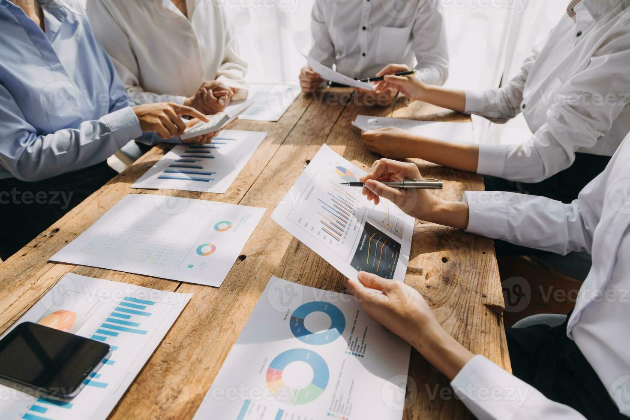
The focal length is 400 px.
Quick check: the white shirt cuff at (487, 213) wider than 3 cm?
yes
How far does the white paper document at (166, 237) extend at its longest?
27.7 cm
gripper aperture needed for the silver pen at (406, 184)?
1.1 cm
Need to know how long the silver pen at (406, 184) is before moving on.
14.2 cm
